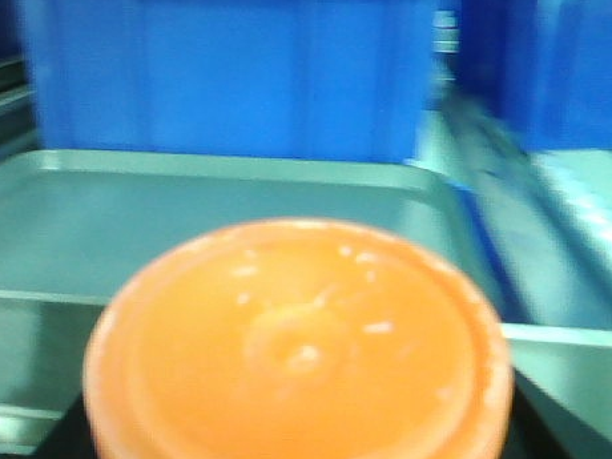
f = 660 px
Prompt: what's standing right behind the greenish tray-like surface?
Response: a tall blue panel-like thing

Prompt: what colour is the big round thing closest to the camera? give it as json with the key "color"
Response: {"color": "orange"}

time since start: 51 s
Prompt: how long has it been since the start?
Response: 51 seconds

Prompt: Find the depth of the spot at (x=300, y=369). I need it in millimetres. Tell me briefly.
Response: Looks like 77 mm.

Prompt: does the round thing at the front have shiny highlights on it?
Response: yes, it does

Prompt: Find the distance between the point at (x=371, y=329) and the camera. I need it in millimetres. Tell me briefly.
Response: 83 mm, roughly.

Prompt: Which is farther out, the point at (x=214, y=113) or the point at (x=397, y=397)? Answer in a sentence.
Response: It's the point at (x=214, y=113).

